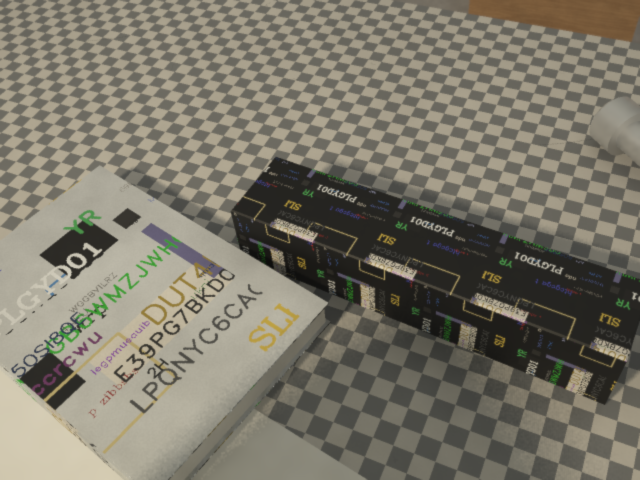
Find the distance between the box located at 444,276 and the camera. [inches]
12.9 inches
How far do you reckon the box located at 444,276 is from the spot at 336,46? [inches]
10.1 inches
Where along the depth axis is the spot at 513,242, counting from the camera? [inches]
13.3 inches
Is it the case that the spot at 336,46 is closer to the camera than the spot at 356,165?
No
How much distance separates the camera from the spot at 83,180? [inches]
16.5 inches
how far away is the spot at 435,311 from the spot at 614,292
[inches]
3.2 inches
Work out how far the spot at 83,180 is from the spot at 513,242. [inches]
9.9 inches
Camera distance of the spot at 614,292? [inches]
12.4 inches
